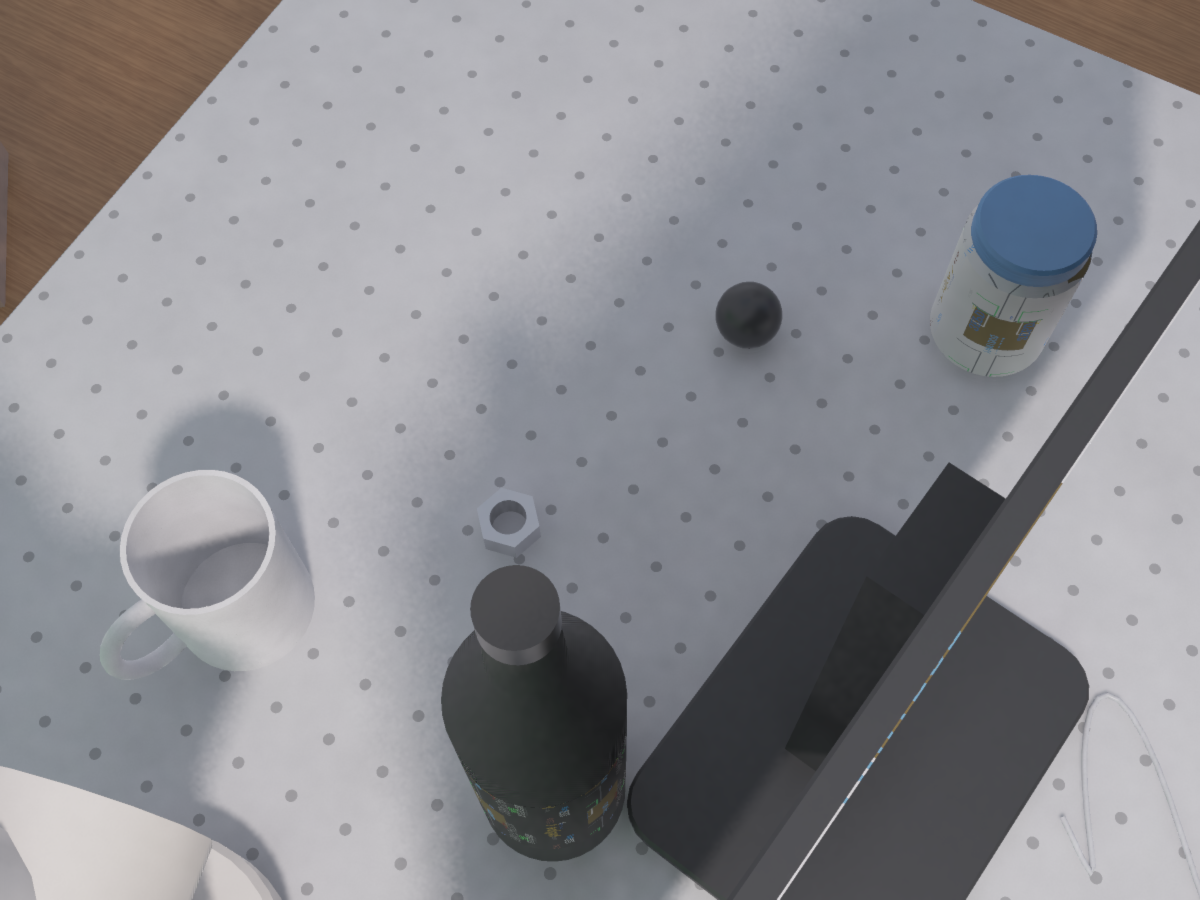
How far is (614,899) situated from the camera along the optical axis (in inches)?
28.31

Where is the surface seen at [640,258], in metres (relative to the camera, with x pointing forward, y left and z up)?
(0.879, -0.025, 0.119)

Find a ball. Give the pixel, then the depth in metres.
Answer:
(748, 315), 0.818 metres

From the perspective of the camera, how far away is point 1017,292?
0.752 m

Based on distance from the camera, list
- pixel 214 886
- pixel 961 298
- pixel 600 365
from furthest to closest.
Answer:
pixel 600 365 → pixel 961 298 → pixel 214 886

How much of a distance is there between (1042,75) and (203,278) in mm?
561

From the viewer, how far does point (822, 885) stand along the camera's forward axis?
27.99 inches

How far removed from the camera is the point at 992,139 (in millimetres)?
913

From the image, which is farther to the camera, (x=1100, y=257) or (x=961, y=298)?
(x=1100, y=257)

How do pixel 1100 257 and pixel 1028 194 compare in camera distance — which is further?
pixel 1100 257

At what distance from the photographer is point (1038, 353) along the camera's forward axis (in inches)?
32.65

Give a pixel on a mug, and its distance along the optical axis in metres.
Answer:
(205, 565), 0.793 metres

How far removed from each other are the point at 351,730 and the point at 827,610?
266mm

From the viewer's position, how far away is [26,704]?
76.5 centimetres

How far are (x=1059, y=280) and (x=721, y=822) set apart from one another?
33.5cm

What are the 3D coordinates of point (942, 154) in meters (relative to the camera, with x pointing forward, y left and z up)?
(0.909, -0.221, 0.191)

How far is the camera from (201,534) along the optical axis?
2.527ft

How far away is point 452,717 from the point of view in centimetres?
56.1

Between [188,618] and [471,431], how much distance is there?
0.212 meters
